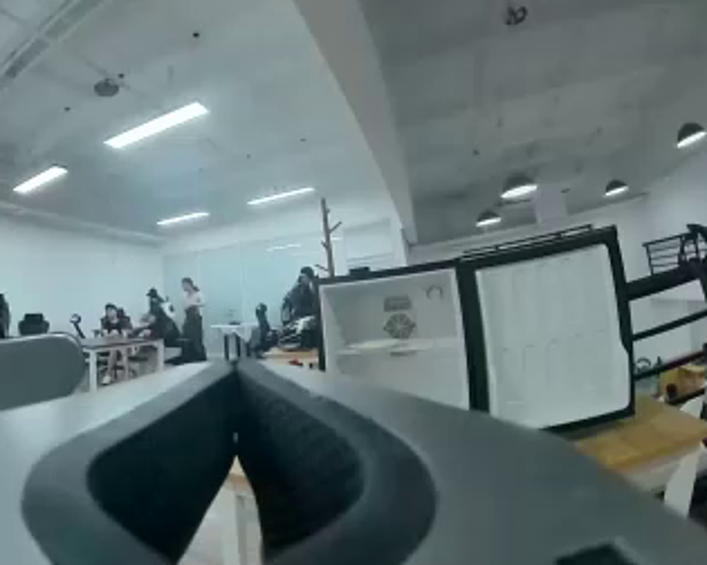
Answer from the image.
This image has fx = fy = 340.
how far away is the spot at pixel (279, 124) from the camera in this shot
Looks like 424 centimetres.

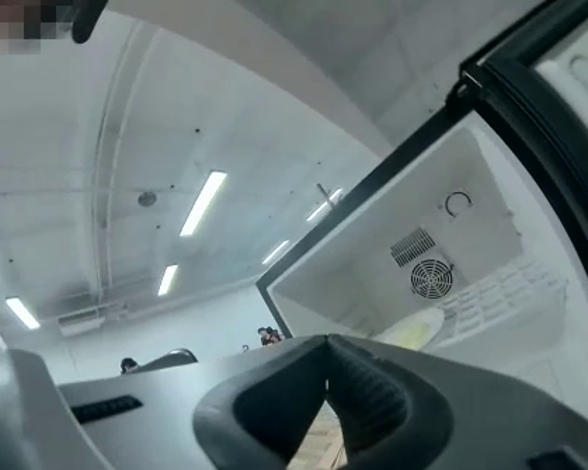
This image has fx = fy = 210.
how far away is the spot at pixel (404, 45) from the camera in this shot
Looks like 228 centimetres.

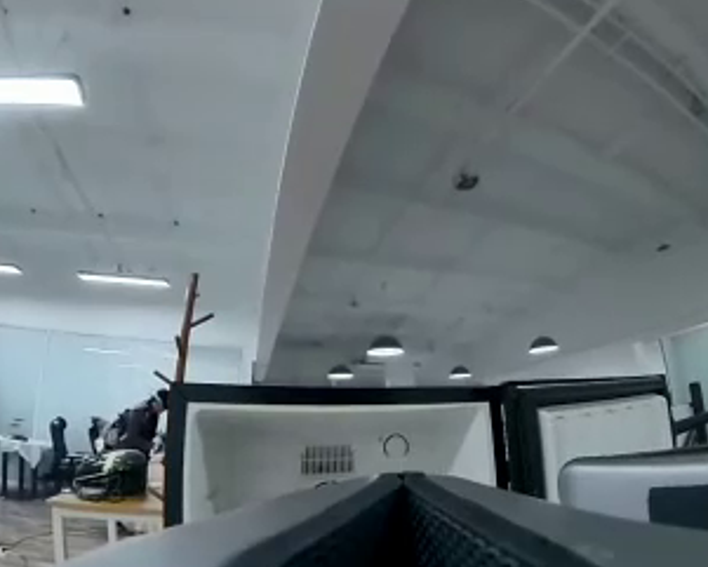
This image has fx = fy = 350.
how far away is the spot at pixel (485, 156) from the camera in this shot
Looks like 312 centimetres.

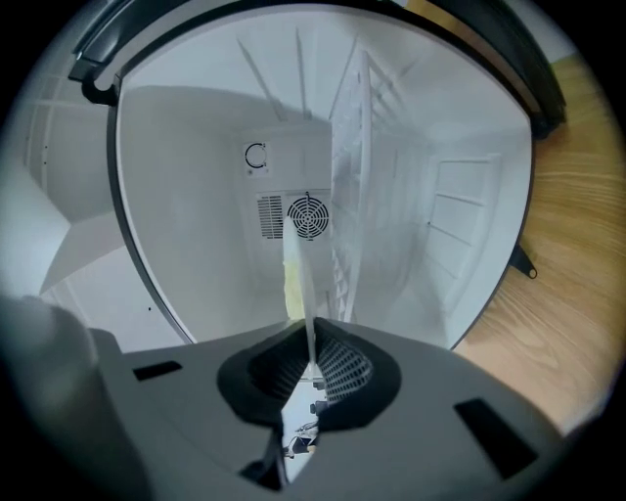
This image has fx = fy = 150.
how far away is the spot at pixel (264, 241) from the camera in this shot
Looks like 30 centimetres.

